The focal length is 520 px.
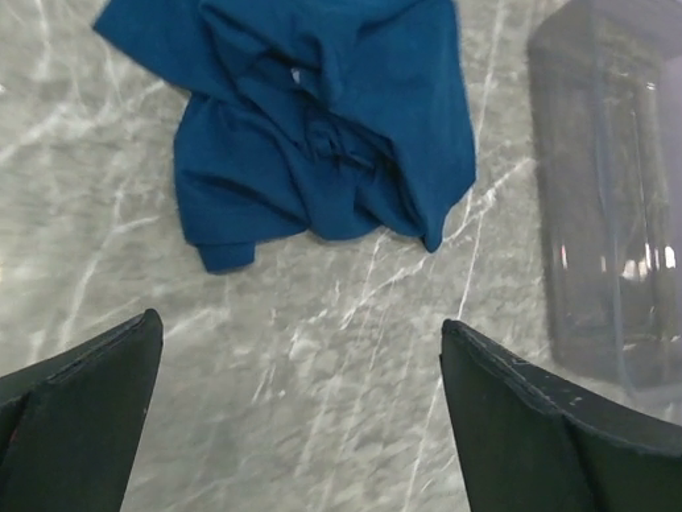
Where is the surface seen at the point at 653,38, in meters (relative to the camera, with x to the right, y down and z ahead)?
(0.417, -0.289, 0.706)

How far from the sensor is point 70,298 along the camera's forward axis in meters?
0.29

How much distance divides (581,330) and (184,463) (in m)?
0.41

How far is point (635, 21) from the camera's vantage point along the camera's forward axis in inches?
25.91

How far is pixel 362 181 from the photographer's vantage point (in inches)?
14.37

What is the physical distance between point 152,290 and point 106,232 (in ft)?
0.15

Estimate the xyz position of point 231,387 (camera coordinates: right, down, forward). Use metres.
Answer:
(-0.073, 0.087, 0.339)

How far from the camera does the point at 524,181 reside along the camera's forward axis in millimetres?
541

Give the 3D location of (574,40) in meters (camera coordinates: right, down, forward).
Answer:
(0.231, -0.214, 0.522)

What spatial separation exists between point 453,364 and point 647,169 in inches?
26.93

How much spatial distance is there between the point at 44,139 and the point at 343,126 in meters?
0.18

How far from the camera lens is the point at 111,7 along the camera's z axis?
0.32 metres

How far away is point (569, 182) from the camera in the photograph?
0.54 metres

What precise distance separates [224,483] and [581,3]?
0.53m

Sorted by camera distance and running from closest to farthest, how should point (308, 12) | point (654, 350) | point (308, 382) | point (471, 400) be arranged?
point (471, 400)
point (308, 12)
point (308, 382)
point (654, 350)

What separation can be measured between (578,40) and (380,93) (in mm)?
304

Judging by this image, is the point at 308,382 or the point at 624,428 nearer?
the point at 624,428

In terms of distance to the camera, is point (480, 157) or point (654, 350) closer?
point (480, 157)

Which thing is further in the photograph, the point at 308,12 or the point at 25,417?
the point at 308,12

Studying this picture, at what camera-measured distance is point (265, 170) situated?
0.33 meters

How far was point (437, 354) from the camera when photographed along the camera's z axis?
44.6 cm

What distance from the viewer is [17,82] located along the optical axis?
0.29 metres

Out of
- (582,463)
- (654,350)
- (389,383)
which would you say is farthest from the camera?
(654,350)
